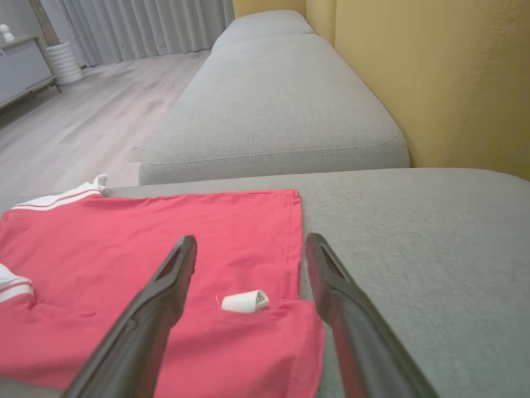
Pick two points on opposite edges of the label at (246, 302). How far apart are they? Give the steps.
Real span ≈ 3.6 cm
Opposite edges: (221, 308), (268, 298)
Span in pixels = √((268 - 221)² + (308 - 298)²) = 48 px
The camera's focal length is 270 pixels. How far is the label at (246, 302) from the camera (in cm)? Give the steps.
Distance = focal length · real span / span in pixels = 270 · 3.6 / 48 = 20.2 cm
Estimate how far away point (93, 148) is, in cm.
146.3
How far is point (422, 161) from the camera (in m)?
0.517
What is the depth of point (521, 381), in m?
0.167
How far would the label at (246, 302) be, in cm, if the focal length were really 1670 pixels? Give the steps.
Distance = focal length · real span / span in pixels = 1670 · 3.6 / 48 = 125.2 cm
